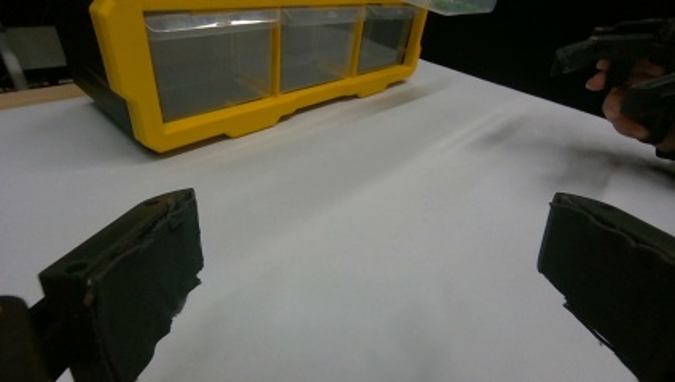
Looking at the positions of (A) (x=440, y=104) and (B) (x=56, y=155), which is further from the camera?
(A) (x=440, y=104)

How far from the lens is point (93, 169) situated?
25.8 cm

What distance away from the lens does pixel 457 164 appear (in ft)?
1.102

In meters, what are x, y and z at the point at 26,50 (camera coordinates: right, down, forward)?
(-1.149, -0.522, 1.268)

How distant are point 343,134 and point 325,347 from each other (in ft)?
0.759

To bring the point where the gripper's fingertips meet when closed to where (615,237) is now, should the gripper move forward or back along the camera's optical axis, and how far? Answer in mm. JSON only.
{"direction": "back", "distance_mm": 44}

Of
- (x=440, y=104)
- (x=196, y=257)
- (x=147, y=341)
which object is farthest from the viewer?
(x=440, y=104)

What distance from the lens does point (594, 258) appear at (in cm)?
7.4

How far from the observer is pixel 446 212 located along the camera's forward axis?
10.68 inches

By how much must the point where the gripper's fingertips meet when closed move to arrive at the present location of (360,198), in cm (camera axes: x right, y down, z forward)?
(0.8, -0.2, 15.8)

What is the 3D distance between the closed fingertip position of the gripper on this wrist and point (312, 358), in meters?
0.092

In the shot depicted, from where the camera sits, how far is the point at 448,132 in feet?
1.284

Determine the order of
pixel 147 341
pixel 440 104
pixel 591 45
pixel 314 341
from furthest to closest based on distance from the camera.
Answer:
1. pixel 440 104
2. pixel 591 45
3. pixel 314 341
4. pixel 147 341

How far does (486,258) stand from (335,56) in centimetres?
27.4

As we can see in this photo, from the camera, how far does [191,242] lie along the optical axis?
87mm

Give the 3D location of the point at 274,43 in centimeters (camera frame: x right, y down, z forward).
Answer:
(-5.8, -13.6, 31.7)

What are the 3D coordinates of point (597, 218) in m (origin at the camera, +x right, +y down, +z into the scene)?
(0.056, 0.006, 0.074)

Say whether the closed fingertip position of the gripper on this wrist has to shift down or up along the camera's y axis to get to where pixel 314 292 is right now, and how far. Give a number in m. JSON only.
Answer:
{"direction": "down", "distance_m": 0.050}

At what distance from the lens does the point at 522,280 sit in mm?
224

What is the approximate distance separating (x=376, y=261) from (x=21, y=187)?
244mm

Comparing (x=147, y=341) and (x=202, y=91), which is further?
(x=202, y=91)

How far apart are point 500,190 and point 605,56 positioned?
17.0 centimetres

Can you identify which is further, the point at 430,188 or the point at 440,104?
the point at 440,104

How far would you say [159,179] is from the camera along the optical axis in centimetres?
25.9

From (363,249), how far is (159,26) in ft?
0.664

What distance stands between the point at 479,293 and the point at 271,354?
12.8 centimetres

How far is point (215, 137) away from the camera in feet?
1.044
